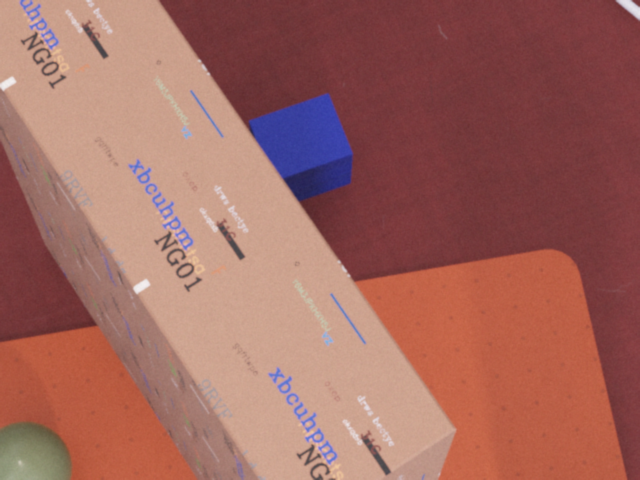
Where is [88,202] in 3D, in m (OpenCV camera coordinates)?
(-0.070, -0.011, 0.578)

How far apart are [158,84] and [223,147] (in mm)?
29

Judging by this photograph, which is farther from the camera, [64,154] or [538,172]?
[538,172]

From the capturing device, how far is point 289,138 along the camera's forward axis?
0.83m

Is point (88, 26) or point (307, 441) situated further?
point (88, 26)

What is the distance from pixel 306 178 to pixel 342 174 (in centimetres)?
2.1

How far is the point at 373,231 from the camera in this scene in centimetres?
86.4

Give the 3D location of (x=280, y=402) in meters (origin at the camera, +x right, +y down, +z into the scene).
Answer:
(-0.012, 0.048, 0.560)

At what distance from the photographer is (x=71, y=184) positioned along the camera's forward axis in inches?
22.82

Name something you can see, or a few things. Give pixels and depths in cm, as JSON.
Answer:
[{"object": "block", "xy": [306, 146], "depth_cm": 83.4}]

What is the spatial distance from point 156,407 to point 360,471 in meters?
0.26

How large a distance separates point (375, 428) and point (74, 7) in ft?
0.54

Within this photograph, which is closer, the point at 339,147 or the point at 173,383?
the point at 173,383

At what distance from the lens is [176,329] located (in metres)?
0.57

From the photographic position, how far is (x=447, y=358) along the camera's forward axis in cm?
84.4

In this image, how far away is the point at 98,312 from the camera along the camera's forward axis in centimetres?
78.8

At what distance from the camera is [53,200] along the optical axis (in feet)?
2.17

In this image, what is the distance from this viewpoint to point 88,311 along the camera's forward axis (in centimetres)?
85.2
